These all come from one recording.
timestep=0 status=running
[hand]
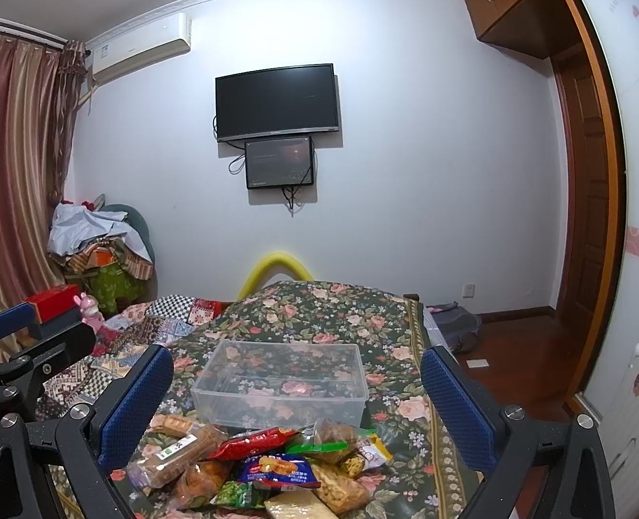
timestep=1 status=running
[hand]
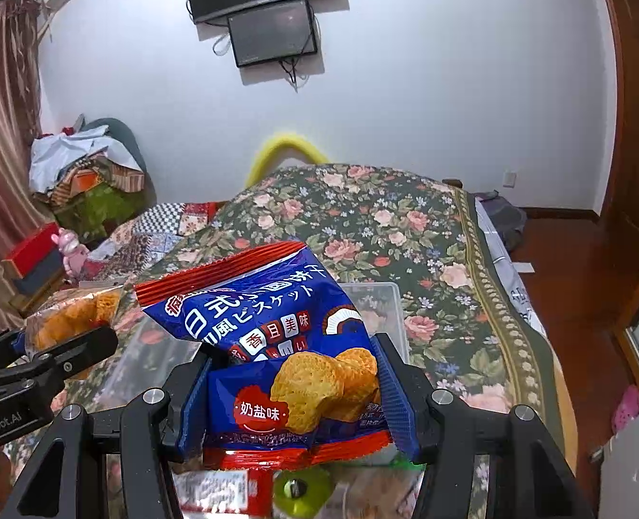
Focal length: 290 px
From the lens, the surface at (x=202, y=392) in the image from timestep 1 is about 8 centimeters away.
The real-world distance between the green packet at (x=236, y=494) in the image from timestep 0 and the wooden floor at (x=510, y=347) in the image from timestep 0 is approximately 188 centimeters.
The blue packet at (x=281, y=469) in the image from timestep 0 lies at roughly 25 centimeters from the camera.
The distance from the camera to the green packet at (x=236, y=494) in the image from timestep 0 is 25 centimeters.
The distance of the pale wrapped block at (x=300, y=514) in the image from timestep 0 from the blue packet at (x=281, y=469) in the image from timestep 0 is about 6 centimeters.
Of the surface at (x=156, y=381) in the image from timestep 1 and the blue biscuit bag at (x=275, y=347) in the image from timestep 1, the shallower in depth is the blue biscuit bag at (x=275, y=347) in the image from timestep 1.
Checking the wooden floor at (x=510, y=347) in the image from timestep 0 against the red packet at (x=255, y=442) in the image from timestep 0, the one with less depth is the red packet.
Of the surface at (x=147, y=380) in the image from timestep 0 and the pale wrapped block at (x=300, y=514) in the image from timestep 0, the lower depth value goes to the surface at (x=147, y=380) in the image from timestep 0.
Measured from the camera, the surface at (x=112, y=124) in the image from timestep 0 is 162 centimeters away.
